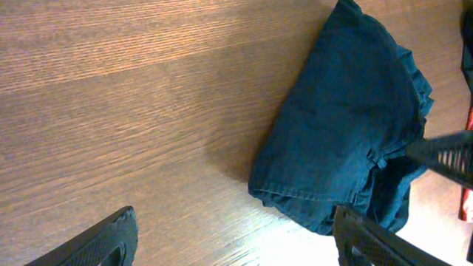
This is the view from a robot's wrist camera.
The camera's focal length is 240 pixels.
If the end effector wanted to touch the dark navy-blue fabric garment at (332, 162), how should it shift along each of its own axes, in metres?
right 0.106 meters; down 0.073 meters; forward 0.153 meters
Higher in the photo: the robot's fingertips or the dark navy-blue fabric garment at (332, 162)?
the dark navy-blue fabric garment at (332, 162)
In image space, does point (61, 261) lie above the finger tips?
no
